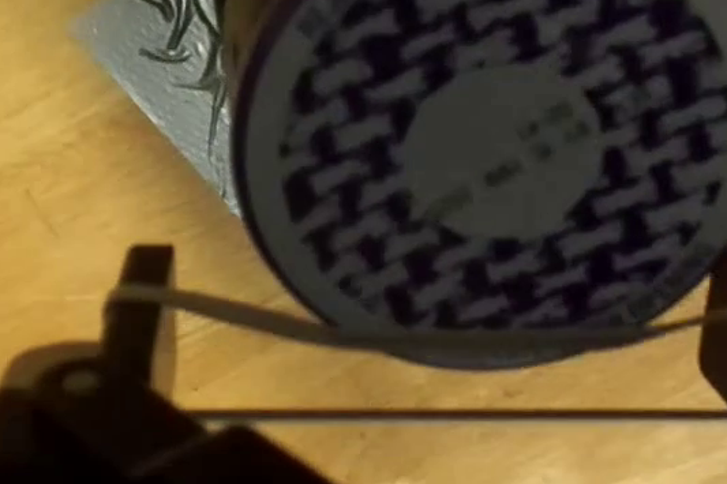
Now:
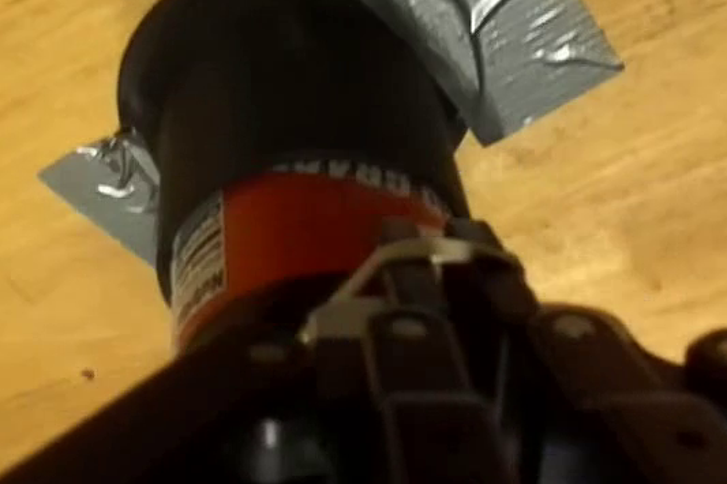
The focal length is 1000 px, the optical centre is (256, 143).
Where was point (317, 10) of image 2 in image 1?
out of view
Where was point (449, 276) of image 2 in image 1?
on the gripper
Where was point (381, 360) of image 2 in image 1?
on the gripper
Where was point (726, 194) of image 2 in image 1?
out of view
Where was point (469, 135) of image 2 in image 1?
out of view
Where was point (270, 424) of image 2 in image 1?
on the gripper
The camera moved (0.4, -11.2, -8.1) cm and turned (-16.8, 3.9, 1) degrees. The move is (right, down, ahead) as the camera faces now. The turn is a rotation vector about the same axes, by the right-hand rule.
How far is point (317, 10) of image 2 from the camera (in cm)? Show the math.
In image 1: out of view, so can't triangulate
Depth ≈ 25.8 cm
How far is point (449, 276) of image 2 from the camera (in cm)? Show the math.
In image 1: it moves with the camera, so can't triangulate
Depth ≈ 16.2 cm
